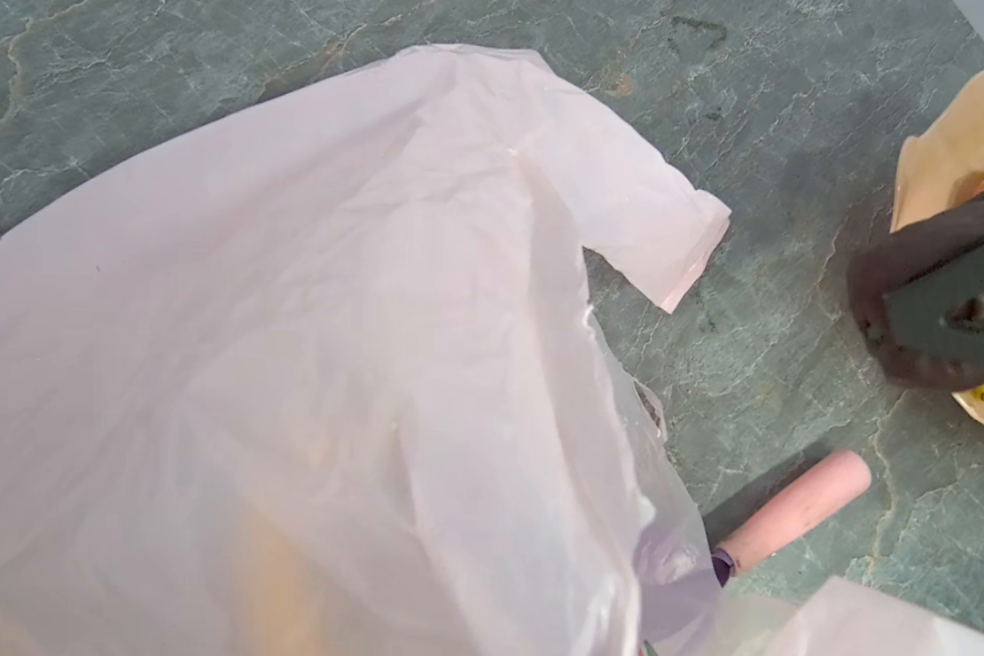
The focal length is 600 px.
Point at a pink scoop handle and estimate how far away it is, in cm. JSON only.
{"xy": [840, 477], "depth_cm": 32.6}
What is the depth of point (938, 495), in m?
0.362
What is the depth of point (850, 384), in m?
0.370
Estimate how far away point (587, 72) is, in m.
0.389
